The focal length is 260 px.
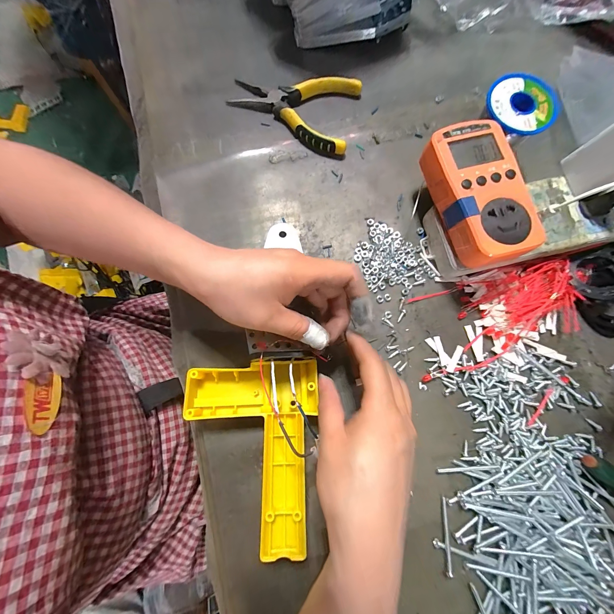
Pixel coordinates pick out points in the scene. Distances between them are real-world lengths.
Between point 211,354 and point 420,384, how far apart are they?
0.21m

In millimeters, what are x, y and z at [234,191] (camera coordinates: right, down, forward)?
(-80, -127, 288)

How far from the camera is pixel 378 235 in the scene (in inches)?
11.09

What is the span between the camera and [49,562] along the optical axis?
0.493ft

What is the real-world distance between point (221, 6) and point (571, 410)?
0.61 m

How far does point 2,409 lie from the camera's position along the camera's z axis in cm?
14.8

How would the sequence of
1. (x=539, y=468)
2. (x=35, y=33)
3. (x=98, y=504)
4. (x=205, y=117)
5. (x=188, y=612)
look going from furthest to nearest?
(x=35, y=33)
(x=188, y=612)
(x=205, y=117)
(x=539, y=468)
(x=98, y=504)

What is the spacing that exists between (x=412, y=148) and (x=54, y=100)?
1694mm

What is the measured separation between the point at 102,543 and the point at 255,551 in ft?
0.42

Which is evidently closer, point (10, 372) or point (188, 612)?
point (10, 372)

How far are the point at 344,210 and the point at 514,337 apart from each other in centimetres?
21.6

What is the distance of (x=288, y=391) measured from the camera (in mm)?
255

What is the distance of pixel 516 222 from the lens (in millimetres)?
219

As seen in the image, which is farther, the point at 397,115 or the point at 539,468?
the point at 397,115

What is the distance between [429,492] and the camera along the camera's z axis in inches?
9.56

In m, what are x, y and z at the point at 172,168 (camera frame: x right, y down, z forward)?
(-0.149, -0.153, 0.290)

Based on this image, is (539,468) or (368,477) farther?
(539,468)

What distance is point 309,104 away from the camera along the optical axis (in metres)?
0.32

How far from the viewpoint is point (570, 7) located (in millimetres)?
321

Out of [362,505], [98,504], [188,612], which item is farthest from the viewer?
[188,612]

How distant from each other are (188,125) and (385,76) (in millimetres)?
248

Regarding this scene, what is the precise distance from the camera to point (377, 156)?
30.7 centimetres

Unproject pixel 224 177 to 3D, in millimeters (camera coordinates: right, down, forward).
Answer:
(-91, -142, 287)
